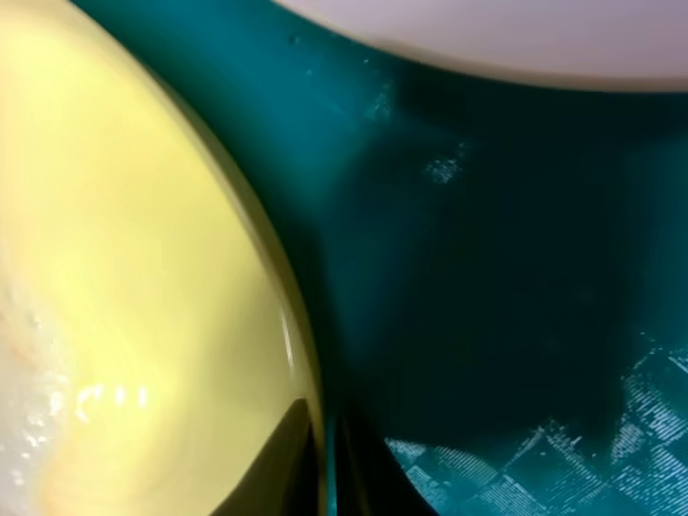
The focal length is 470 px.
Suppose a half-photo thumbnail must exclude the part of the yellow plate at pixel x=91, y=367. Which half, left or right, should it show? right
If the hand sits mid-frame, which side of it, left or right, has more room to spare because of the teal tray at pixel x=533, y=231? left
